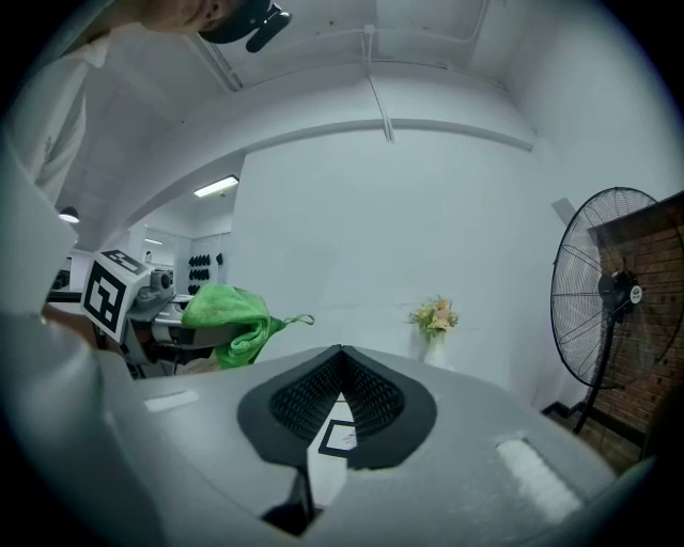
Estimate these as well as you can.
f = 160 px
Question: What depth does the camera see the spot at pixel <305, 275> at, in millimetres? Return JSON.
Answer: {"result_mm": 794}

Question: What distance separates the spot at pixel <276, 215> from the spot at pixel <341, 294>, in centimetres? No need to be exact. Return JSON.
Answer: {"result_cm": 57}

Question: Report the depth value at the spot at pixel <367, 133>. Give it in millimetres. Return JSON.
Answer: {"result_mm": 828}

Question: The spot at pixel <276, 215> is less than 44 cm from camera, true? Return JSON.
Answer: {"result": false}

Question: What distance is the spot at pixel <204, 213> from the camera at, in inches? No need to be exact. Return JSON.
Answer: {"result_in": 122}

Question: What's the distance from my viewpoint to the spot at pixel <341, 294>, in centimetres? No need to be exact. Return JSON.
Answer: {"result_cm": 76}

